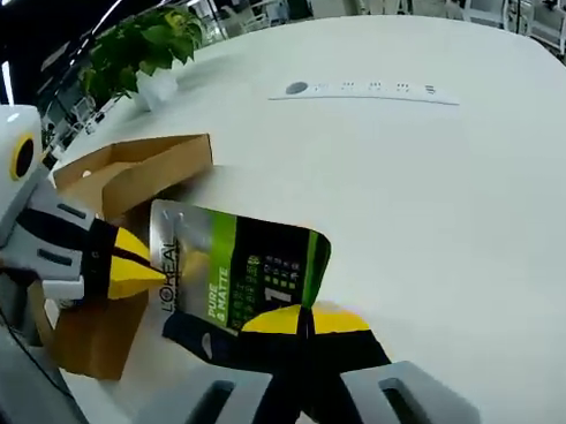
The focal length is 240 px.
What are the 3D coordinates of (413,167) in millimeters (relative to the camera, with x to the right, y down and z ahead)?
(125, -42, 207)

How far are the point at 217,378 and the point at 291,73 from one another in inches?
18.60

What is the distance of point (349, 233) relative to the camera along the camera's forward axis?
19.3 cm

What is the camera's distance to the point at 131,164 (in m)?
0.367

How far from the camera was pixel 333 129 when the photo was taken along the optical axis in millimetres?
273

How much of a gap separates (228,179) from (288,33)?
627 mm

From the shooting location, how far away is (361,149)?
24.1 cm

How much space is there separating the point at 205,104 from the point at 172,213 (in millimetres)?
365

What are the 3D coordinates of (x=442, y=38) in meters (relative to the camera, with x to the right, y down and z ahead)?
(0.364, -0.407, 0.368)

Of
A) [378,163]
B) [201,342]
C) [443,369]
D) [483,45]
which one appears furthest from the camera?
[483,45]

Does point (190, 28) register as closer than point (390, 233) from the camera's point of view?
No

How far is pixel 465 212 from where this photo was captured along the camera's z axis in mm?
164

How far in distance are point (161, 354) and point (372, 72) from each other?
473 mm

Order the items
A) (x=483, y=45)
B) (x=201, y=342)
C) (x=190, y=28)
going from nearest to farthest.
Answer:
(x=201, y=342) < (x=483, y=45) < (x=190, y=28)

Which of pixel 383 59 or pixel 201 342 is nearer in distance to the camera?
pixel 201 342

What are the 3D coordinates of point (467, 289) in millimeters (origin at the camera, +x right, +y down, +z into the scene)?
(132, 59, 133)

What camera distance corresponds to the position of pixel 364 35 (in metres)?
0.458

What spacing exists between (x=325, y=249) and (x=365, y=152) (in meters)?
0.156

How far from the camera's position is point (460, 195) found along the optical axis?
17.4 centimetres

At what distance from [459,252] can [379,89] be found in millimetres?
257

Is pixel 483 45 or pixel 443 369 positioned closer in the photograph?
pixel 443 369

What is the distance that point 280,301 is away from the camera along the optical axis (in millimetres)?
131

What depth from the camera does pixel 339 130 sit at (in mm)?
268
